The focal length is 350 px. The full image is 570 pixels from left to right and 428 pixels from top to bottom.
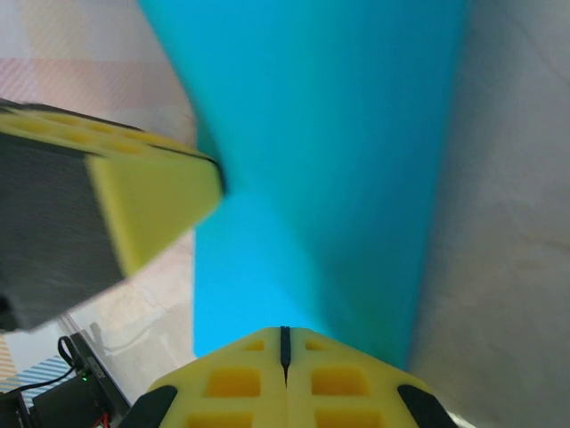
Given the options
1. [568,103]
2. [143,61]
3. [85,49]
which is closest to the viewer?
[568,103]

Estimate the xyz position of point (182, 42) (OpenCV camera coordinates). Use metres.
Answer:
(-0.033, -0.057, 0.115)

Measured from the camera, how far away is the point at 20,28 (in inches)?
10.31

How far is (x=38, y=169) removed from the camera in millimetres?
83

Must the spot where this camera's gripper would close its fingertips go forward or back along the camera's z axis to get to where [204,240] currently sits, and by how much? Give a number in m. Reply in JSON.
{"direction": "forward", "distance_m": 0.047}

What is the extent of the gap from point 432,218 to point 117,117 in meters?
0.159

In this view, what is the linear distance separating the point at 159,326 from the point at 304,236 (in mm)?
150

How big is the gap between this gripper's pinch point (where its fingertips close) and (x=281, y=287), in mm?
22

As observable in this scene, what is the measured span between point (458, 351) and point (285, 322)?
5.5 centimetres

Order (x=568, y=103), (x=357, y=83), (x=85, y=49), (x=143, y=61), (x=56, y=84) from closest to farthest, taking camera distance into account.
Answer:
1. (x=568, y=103)
2. (x=357, y=83)
3. (x=143, y=61)
4. (x=85, y=49)
5. (x=56, y=84)

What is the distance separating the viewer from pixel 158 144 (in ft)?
0.378

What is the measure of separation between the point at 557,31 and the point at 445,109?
17mm

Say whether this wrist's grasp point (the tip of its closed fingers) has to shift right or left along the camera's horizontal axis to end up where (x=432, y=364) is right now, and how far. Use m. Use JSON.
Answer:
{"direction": "right", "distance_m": 0.033}

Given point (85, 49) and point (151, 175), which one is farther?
point (85, 49)

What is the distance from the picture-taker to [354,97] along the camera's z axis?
0.243ft

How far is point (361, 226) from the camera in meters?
0.082

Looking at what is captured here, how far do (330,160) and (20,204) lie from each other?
0.076 metres

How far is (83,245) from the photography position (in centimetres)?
9.2

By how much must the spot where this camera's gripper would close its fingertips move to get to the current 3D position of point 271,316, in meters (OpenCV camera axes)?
(-0.005, 0.000, 0.027)

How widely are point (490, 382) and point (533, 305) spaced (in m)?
0.020

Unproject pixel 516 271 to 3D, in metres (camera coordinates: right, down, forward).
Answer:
(0.041, 0.010, 0.061)

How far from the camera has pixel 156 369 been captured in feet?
0.787

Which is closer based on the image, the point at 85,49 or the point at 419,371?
the point at 419,371

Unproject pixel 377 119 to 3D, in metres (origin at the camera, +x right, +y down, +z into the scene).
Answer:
(0.020, -0.020, 0.072)

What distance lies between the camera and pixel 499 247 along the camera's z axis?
0.062 m

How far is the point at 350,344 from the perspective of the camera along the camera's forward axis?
0.095 meters

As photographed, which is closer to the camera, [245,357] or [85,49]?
[245,357]
